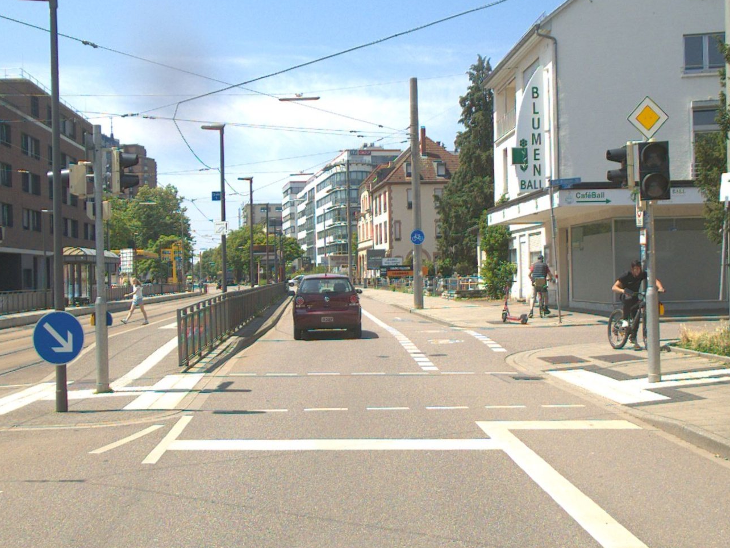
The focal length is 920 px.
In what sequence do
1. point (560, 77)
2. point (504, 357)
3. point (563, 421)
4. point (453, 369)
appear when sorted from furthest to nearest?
point (560, 77) → point (504, 357) → point (453, 369) → point (563, 421)

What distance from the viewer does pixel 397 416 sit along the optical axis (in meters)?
10.1

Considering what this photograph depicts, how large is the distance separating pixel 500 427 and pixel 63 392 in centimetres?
654

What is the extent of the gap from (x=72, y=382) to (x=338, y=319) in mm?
7577

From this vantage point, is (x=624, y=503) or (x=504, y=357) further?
(x=504, y=357)

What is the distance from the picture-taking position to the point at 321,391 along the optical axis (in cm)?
1216

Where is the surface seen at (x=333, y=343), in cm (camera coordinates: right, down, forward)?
(-71, 148, 2053)

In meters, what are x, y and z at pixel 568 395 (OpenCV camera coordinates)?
(2.61, 1.49, 11.82)

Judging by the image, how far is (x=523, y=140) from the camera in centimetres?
3450

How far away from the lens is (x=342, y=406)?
1080 cm

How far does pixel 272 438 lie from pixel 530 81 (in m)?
27.9

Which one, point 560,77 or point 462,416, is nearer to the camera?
point 462,416

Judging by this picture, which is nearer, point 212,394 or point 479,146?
point 212,394

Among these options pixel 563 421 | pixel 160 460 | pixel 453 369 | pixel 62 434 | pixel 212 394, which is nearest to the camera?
pixel 160 460

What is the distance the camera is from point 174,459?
25.2ft

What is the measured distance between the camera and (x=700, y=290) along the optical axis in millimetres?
28033

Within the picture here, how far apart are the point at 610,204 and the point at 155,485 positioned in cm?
2088

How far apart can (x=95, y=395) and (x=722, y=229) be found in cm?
1068

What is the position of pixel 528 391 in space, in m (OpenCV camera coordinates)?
(2.16, 1.48, 12.17)

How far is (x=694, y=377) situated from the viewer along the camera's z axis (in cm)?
1259

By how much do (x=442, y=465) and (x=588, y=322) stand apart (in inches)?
732

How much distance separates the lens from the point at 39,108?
3078 inches

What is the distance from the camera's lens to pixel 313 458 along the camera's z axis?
784cm
